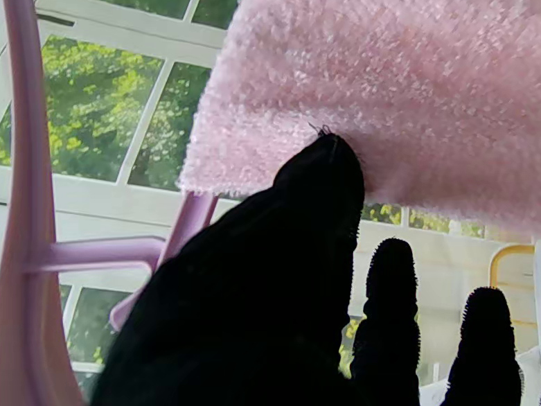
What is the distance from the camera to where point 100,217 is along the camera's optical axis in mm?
545

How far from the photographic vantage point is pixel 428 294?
54.2cm

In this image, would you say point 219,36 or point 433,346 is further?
point 219,36

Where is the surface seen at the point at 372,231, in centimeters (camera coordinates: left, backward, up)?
(-15.9, -56.8, -4.4)

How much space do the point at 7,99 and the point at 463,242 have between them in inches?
27.57

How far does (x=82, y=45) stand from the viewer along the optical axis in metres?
0.66

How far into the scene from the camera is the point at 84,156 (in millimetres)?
574

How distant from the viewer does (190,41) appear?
2.219ft

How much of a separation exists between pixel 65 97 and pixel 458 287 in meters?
0.66

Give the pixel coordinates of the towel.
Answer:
(479, 81)

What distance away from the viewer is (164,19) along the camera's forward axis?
0.69 meters

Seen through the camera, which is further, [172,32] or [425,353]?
[172,32]

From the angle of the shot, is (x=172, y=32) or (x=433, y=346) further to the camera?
(x=172, y=32)

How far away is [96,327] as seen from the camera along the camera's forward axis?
1.715ft

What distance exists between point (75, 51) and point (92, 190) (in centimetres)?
25.1

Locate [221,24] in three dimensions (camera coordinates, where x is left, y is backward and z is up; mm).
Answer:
(83, -693, 318)

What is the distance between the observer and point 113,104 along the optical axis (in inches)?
24.34

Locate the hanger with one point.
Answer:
(21,150)

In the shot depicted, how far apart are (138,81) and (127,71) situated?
0.083 ft
